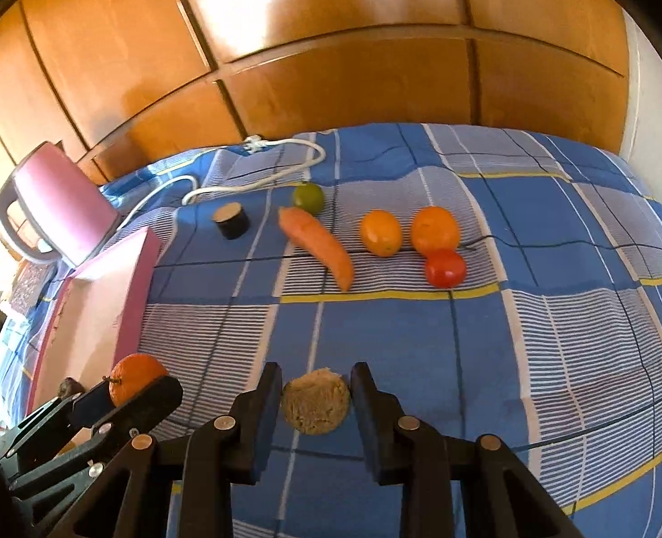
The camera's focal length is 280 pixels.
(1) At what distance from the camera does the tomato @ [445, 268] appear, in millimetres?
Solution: About 177 millimetres.
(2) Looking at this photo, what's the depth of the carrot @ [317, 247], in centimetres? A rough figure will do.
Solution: About 22 centimetres.
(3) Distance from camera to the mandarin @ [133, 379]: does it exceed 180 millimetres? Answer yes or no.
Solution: No.
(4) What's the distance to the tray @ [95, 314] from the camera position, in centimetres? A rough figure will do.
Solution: About 25 centimetres.
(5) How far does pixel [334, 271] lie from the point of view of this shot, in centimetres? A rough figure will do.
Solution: About 21 centimetres.
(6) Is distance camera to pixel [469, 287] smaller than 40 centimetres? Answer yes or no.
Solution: Yes.
